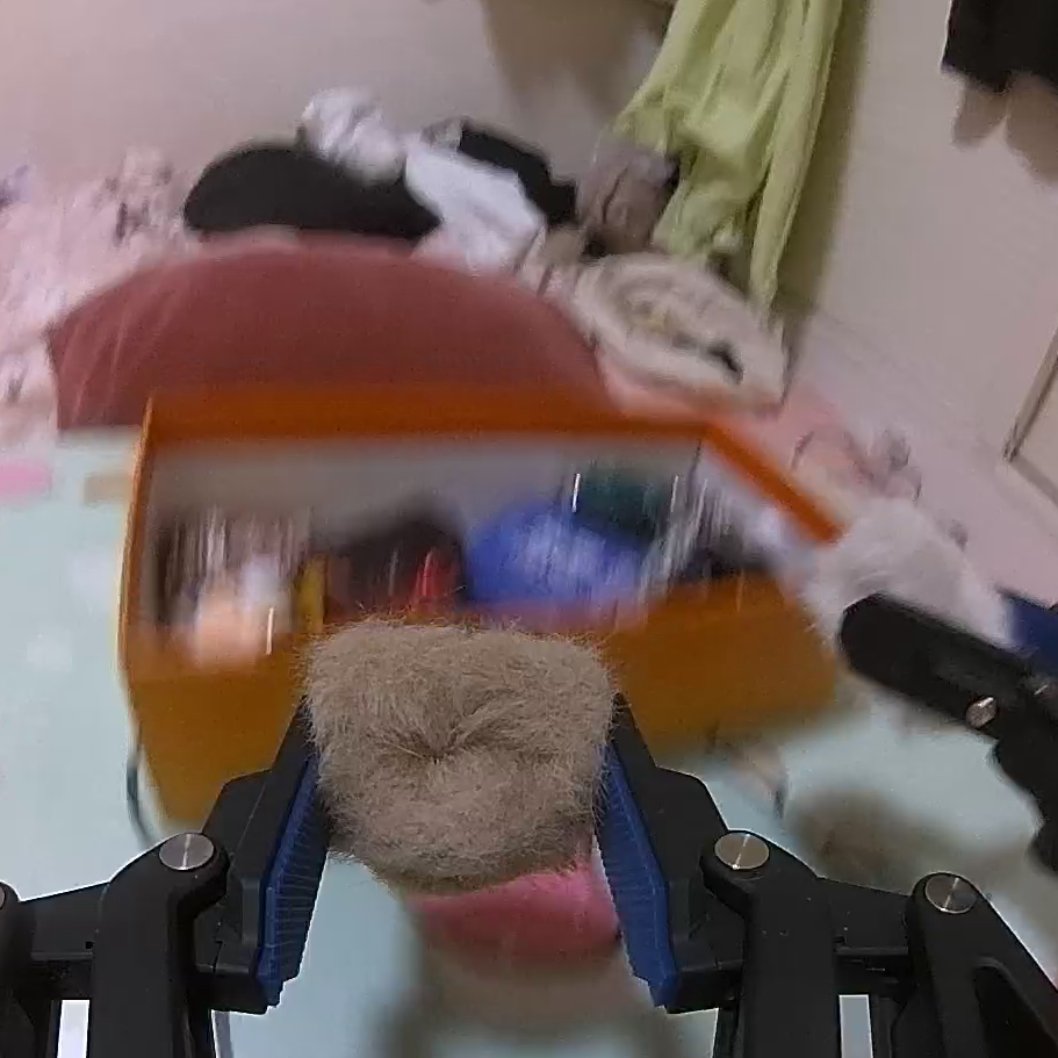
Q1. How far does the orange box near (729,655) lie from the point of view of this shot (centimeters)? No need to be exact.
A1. 20

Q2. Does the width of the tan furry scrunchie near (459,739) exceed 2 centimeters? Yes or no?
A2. Yes

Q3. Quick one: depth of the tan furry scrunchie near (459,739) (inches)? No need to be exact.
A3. 4

